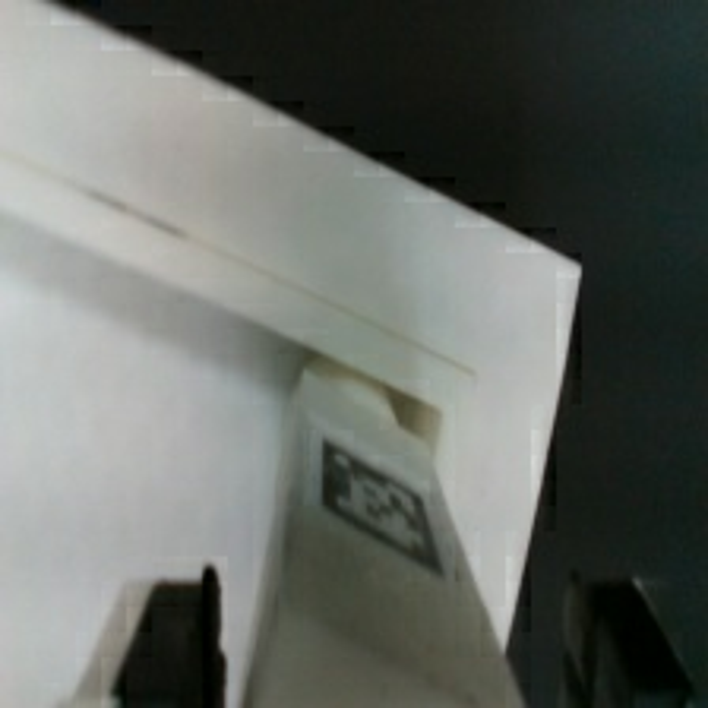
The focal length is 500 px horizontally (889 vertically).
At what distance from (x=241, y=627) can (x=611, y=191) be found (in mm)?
128

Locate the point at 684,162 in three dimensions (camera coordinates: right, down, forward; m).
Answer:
(0.093, -0.030, 0.143)

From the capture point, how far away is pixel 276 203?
10.8cm

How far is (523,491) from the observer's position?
0.12 meters

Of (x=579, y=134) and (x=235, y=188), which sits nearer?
(x=235, y=188)

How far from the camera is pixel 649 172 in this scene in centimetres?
14.3

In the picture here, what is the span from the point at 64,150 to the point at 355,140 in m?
0.07

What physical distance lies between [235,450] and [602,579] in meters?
0.11

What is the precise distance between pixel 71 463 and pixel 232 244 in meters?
0.07

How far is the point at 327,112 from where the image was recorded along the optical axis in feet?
0.44

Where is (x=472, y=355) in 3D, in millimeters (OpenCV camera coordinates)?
(26, 1, 115)

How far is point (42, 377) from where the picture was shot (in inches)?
5.27

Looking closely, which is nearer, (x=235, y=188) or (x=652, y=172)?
(x=235, y=188)

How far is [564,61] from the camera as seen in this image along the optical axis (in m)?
0.14

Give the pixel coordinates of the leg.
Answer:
(380, 507)

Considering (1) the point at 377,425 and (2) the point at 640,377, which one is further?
(2) the point at 640,377

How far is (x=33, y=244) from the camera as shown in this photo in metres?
0.13

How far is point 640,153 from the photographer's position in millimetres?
142
